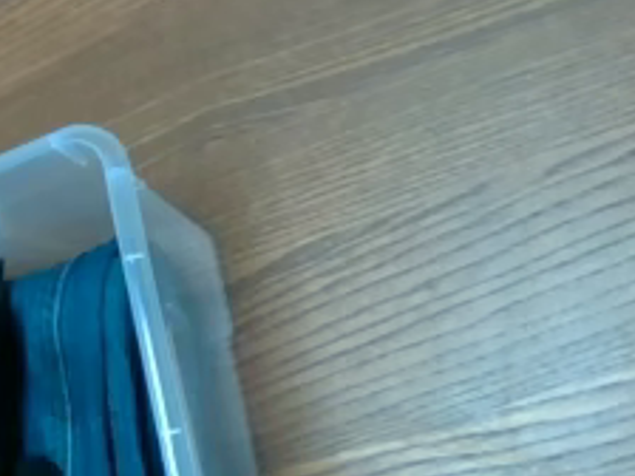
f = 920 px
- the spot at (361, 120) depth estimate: 54 centimetres
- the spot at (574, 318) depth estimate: 48 centimetres
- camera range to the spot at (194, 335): 48 centimetres
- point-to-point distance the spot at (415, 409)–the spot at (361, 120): 17 centimetres
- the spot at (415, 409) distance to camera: 49 centimetres
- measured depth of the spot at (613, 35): 50 centimetres
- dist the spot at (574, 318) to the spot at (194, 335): 20 centimetres
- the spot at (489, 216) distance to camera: 50 centimetres
